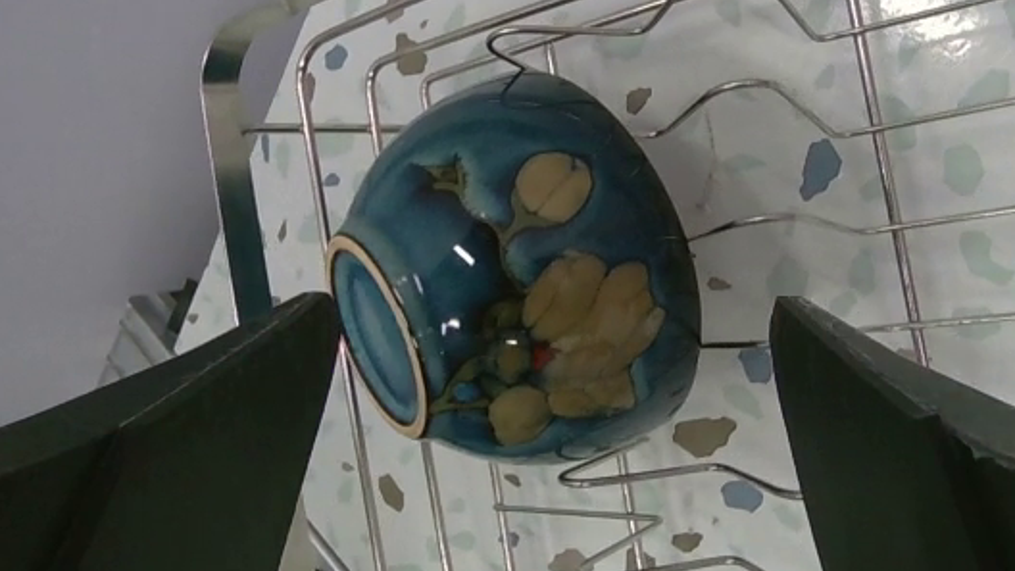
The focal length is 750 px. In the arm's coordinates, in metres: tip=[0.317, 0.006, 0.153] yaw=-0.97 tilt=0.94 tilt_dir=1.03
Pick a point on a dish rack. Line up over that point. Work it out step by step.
Dish rack: at (227, 131)
Going straight down, the gripper lands at: (644, 290)
Offset right in the picture: about -0.144 m
Offset up in the picture: about 0.043 m
Picture right, in the arm's axes = (cos(yaw), sin(yaw)) = (cos(-0.97), sin(-0.97)) = (0.565, -0.825)
Picture up, in the arm's axes = (-sin(yaw), cos(yaw)) = (0.825, 0.565)
Move = offset right * picture right + offset up * picture up = -0.144 * (0.565, -0.825) + 0.043 * (0.825, 0.565) = (-0.046, 0.143) m
New position = tip + move = (0.317, 0.006) + (-0.046, 0.143) = (0.271, 0.149) m
Length of the move = sqrt((-0.046)^2 + 0.143^2) = 0.150 m
Lined up before moving (within 0.02 m)? 0.150 >= 0.02, so no
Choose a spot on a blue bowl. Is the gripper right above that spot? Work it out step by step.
Blue bowl: at (523, 295)
Going straight down, the gripper lands at: (644, 290)
Offset right in the picture: about -0.023 m
Offset up in the picture: about 0.000 m
Picture right, in the arm's axes = (cos(yaw), sin(yaw)) = (cos(-0.97), sin(-0.97)) = (0.565, -0.825)
Picture up, in the arm's axes = (-sin(yaw), cos(yaw)) = (0.825, 0.565)
Move = offset right * picture right + offset up * picture up = -0.023 * (0.565, -0.825) + 0.000 * (0.825, 0.565) = (-0.013, 0.019) m
New position = tip + move = (0.317, 0.006) + (-0.013, 0.019) = (0.304, 0.025) m
Length of the move = sqrt((-0.013)^2 + 0.019^2) = 0.023 m
Lined up (within 0.02 m)? 0.023 >= 0.02, so no
